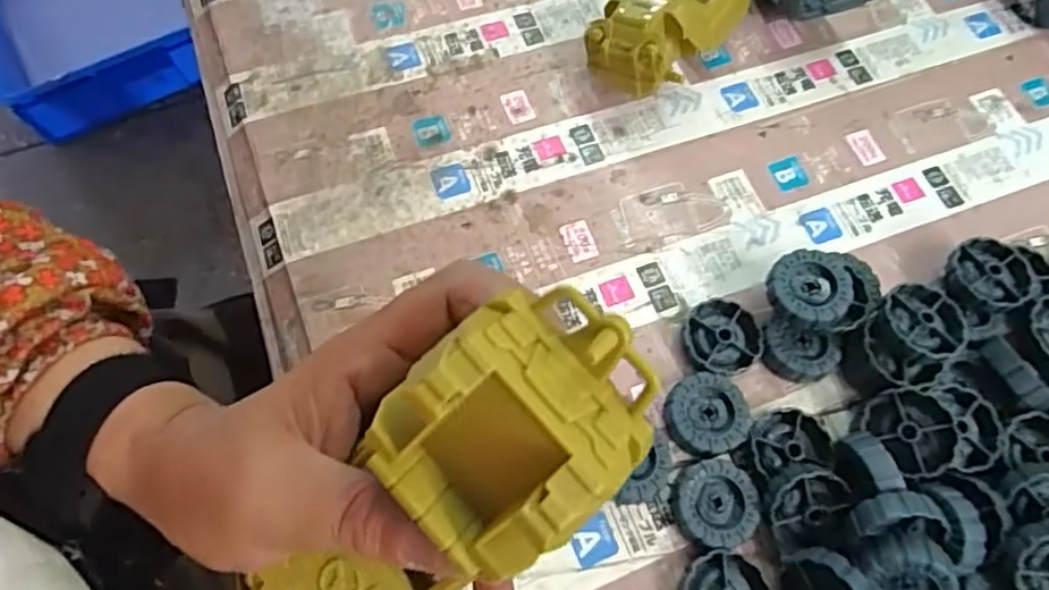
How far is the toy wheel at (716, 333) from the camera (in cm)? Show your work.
Edge pixels: (679, 337), (761, 337)
Real size: about 4.3 cm
Apparent size = 761 - 679 = 82 px
Focal length: about 710 px
Distance from the camera = focal length * real size / apparent size = 710 * 4.3 / 82 = 37.2 cm
